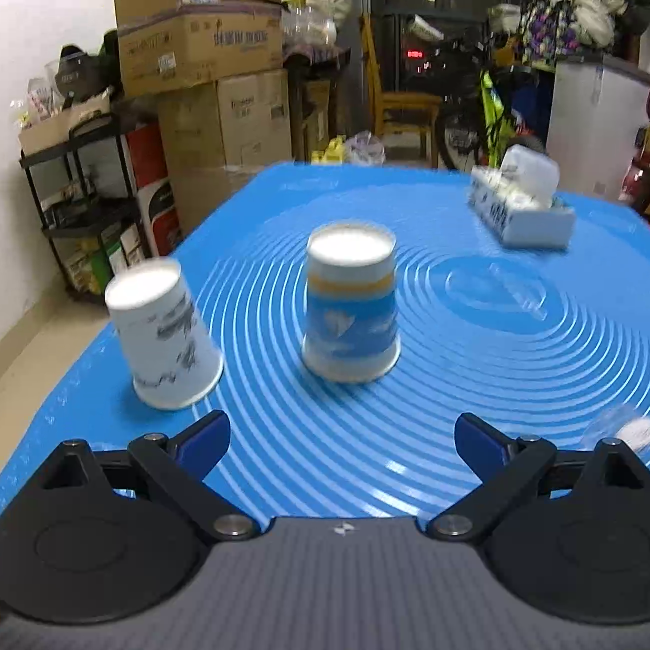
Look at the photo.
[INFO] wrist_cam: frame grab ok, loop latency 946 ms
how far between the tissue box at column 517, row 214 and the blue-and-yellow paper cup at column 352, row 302 ~246 mm
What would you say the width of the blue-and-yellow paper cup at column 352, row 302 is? ~53 mm
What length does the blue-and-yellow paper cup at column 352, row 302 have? ~100 mm
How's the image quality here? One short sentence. It's indoor-lit and a bit soft, with some glare on the tabletop.
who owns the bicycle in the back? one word Unknown
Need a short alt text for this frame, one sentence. Two upside-down paper cups stand on a blue table in front of a black gripper, with cardboard boxes in the background.
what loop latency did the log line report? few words 946 ms
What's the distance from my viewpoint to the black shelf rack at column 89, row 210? ~781 mm
